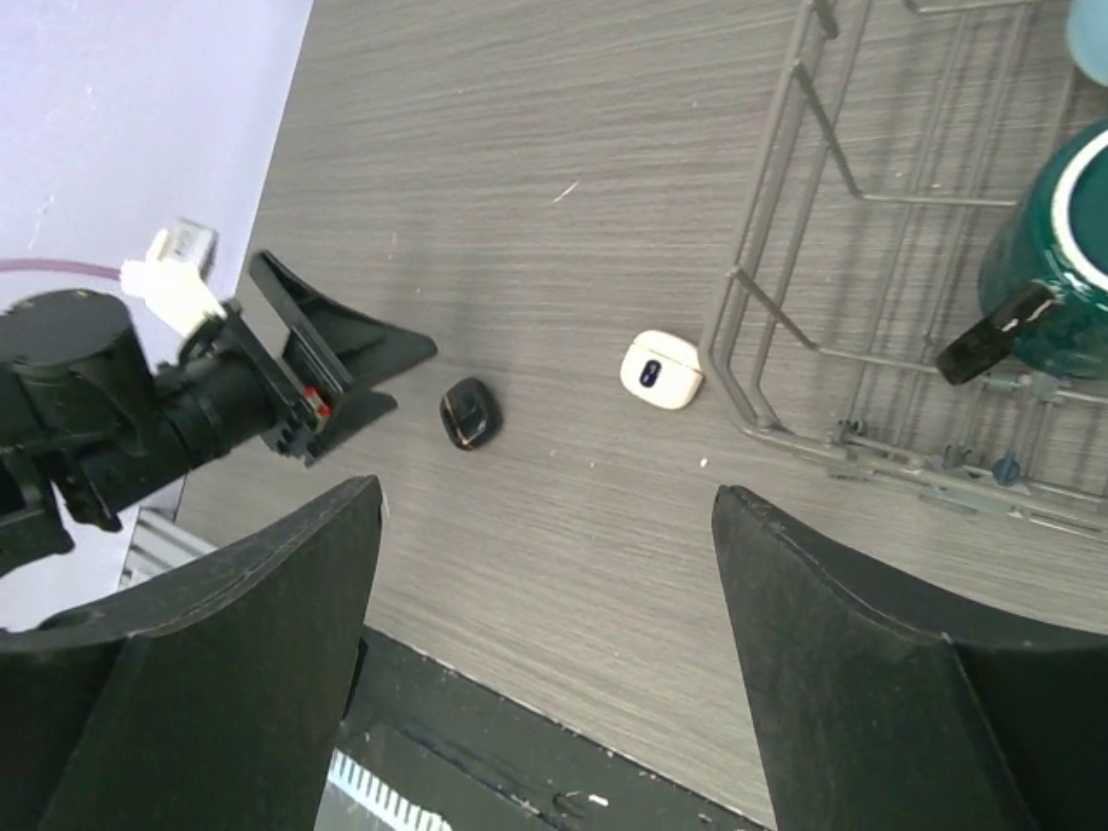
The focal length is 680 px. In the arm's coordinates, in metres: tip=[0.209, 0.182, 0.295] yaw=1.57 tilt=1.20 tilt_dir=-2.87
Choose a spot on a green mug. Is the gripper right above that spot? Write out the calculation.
Green mug: pixel (1044, 269)
Where the gripper would land: (833, 551)
Offset right in the picture ≈ 0.107 m
Offset up in the picture ≈ 0.091 m
Picture right, in the arm's axes = (cos(yaw), sin(yaw)) = (cos(1.57), sin(1.57)) = (0.001, 1.000)
Picture up, in the arm's axes = (-sin(yaw), cos(yaw)) = (-1.000, 0.001)
Move = offset right × picture right + offset up × picture up = 0.107 × (0.001, 1.000) + 0.091 × (-1.000, 0.001) = (-0.091, 0.107) m
Target = tip + move = (0.209, 0.182) + (-0.091, 0.107) = (0.118, 0.289) m
Distance to move = √((-0.091)² + 0.107²) = 0.140 m
Lined up (within 0.02 m)? 0.140 ≥ 0.02, so no
